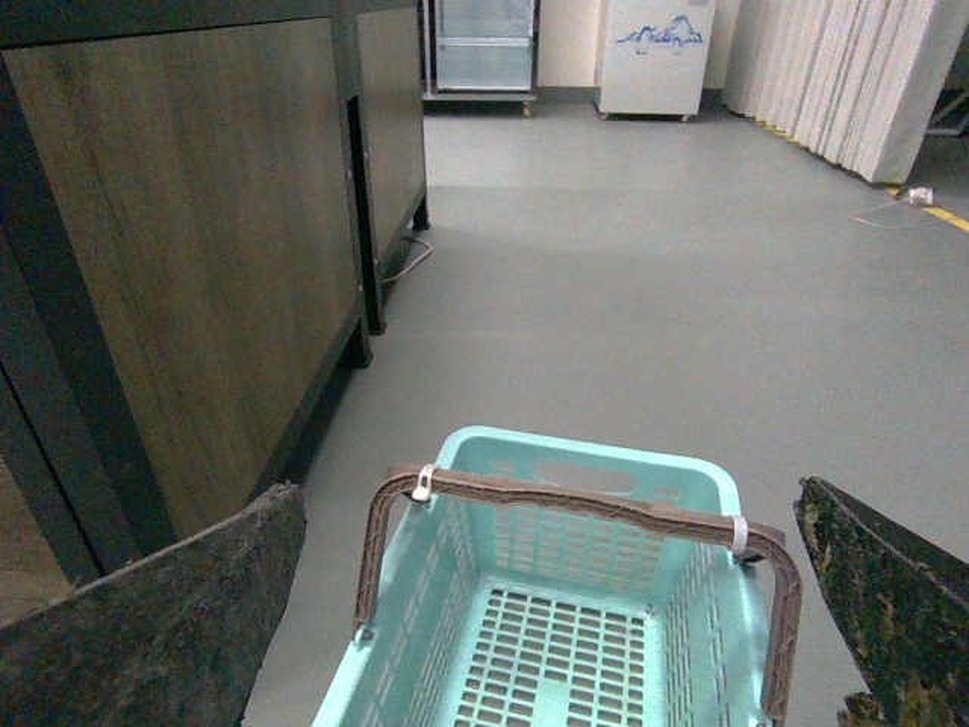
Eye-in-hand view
To bring the jaws onto the brown handle vertically in the wrist view, the gripper should travel 0.19 m down.
Counting only the direction the gripper points, the brown handle is ahead of the jaw tips by 0.19 m.
The left/right displacement of the brown handle relative to the tool tip is 0.10 m right.
